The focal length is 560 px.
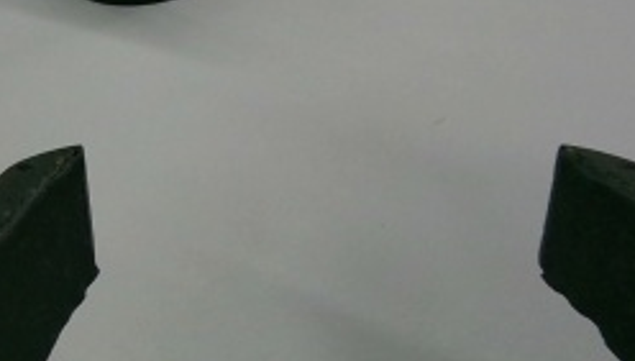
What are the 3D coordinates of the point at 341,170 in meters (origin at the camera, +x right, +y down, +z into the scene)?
(0.007, -0.003, 0.179)

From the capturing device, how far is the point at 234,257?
0.523 ft

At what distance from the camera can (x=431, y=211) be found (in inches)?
6.68

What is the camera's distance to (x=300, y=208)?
0.170 metres

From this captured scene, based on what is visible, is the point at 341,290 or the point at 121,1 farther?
the point at 121,1

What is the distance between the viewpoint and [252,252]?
6.33 inches

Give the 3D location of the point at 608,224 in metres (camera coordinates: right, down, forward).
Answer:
(0.043, 0.006, 0.087)

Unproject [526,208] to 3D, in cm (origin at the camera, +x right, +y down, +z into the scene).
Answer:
(6.1, 0.8, 17.0)

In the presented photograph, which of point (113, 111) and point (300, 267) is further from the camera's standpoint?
point (113, 111)

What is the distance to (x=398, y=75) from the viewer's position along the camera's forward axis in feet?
0.679

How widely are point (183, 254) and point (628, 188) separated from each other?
0.114m

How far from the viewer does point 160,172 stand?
179 millimetres

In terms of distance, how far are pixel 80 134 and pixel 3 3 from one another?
0.341 ft

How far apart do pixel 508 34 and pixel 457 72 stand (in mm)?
32

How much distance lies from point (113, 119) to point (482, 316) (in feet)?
0.446

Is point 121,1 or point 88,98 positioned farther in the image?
point 121,1

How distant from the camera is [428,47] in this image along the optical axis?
21.7 cm

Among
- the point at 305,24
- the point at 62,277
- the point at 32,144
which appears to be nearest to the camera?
the point at 62,277

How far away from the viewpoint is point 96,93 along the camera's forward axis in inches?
7.97

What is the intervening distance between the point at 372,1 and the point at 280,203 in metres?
0.112

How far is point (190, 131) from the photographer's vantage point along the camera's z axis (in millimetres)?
190

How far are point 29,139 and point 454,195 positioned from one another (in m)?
0.145

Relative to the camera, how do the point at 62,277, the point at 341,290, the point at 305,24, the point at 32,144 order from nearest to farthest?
the point at 62,277, the point at 341,290, the point at 32,144, the point at 305,24
